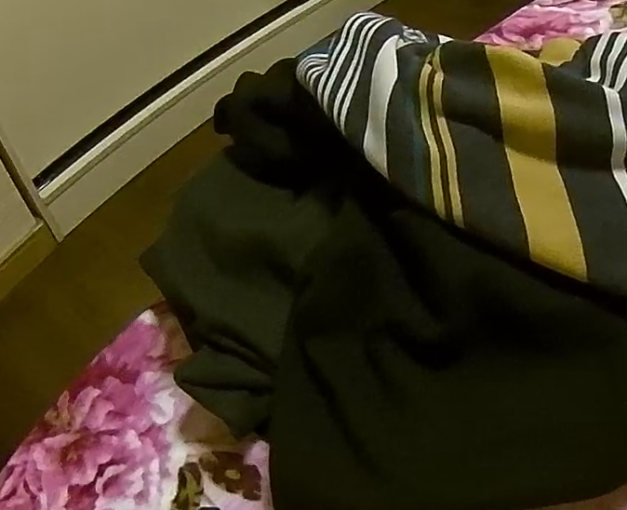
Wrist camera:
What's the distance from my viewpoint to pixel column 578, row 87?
Close to 40.8 centimeters.
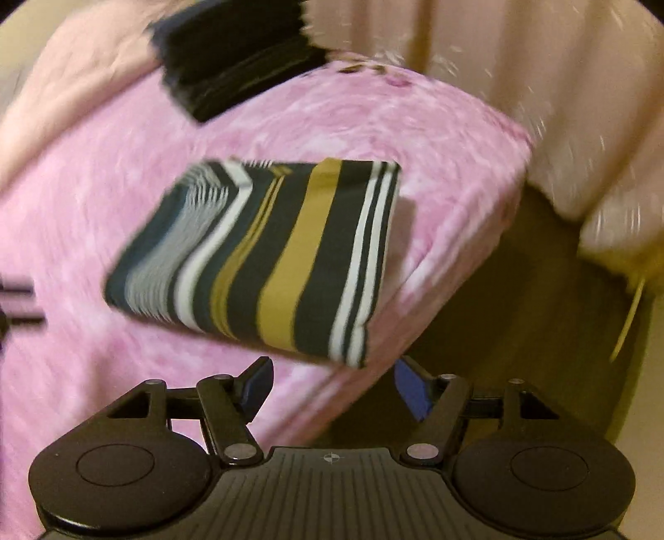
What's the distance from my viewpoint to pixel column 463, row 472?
Close to 4.9 centimeters.
